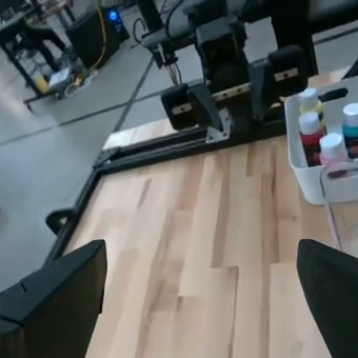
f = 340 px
**Tool tip moves 50 cm along its heading. Still short of the white tub at <355, 173> afterwards? True or false?**
false

**how far is the white tub at <355, 173> off the gripper centerline, left or right (cm)?**
right 22.2

